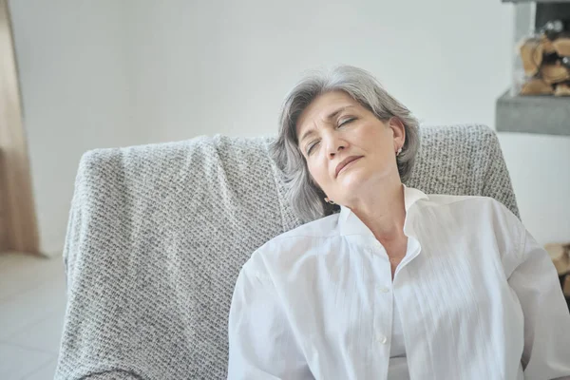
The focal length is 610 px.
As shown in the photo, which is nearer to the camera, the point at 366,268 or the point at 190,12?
the point at 366,268

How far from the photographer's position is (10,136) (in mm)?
3062

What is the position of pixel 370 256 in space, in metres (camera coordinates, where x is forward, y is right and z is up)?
(1.34, 0.19, -0.14)

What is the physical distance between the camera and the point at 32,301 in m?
2.79

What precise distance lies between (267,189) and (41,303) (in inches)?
67.5

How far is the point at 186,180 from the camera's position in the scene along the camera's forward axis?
1.50 metres

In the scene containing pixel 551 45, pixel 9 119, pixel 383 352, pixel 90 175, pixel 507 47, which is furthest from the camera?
pixel 9 119

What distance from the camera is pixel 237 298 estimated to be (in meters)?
1.31

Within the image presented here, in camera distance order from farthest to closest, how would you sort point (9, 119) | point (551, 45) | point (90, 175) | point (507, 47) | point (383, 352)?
1. point (9, 119)
2. point (507, 47)
3. point (551, 45)
4. point (90, 175)
5. point (383, 352)

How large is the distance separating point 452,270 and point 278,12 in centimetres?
194

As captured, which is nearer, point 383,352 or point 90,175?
point 383,352

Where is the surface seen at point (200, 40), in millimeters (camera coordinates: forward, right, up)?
(3174, -436, 776)

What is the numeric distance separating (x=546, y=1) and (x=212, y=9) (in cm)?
169

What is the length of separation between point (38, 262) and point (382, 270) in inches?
94.0

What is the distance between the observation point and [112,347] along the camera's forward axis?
130 cm

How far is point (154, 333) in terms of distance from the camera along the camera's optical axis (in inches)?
53.9

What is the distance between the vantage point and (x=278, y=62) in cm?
298

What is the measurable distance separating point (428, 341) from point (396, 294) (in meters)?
0.11

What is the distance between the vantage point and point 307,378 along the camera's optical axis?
1.29 m

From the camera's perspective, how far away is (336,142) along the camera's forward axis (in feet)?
4.38

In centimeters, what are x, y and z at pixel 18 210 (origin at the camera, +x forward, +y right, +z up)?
(318, -139, -11)

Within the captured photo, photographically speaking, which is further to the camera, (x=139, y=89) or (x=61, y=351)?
(x=139, y=89)

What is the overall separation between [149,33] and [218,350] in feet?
7.65
